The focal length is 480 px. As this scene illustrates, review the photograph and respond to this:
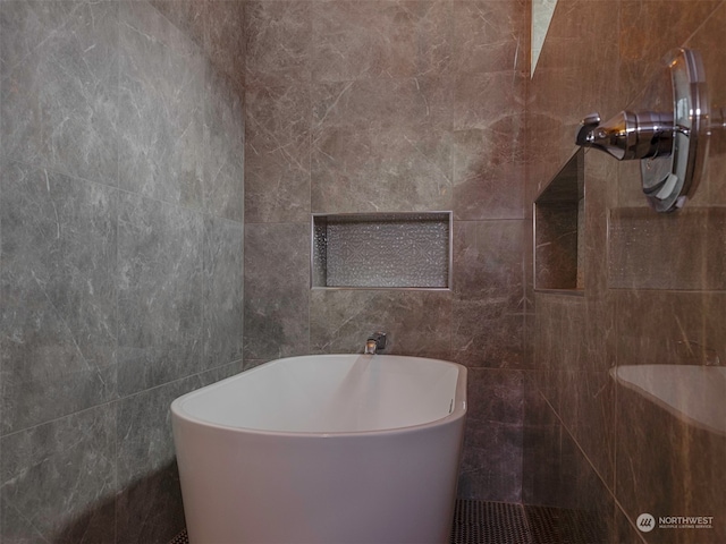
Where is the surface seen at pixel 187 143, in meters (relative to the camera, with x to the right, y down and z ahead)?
(-0.67, -0.49, 1.86)

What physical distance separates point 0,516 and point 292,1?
7.57ft

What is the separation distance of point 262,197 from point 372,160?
57cm

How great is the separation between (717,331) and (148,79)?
1719 millimetres

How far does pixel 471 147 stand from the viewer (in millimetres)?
2197

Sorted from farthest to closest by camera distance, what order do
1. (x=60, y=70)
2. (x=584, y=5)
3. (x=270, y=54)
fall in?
(x=270, y=54), (x=60, y=70), (x=584, y=5)

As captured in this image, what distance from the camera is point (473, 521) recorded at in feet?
6.44

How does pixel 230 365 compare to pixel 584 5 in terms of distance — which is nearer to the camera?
pixel 584 5

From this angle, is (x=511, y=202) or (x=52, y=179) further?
(x=511, y=202)

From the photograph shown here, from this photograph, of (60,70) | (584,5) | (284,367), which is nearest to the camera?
(584,5)

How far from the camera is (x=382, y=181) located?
7.43 feet

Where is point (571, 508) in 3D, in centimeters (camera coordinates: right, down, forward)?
(51, 58, 119)

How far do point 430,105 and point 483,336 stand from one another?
108 cm

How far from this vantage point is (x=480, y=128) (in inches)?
86.4

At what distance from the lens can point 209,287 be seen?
2.02 metres

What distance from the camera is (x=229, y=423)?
1.47 meters

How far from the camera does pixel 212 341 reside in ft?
6.75

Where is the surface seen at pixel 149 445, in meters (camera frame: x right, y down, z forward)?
(-0.72, 0.59, 1.64)

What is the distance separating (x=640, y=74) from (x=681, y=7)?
15cm

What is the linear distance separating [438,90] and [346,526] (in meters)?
1.89

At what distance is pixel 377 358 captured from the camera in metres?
2.12

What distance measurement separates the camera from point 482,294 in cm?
218
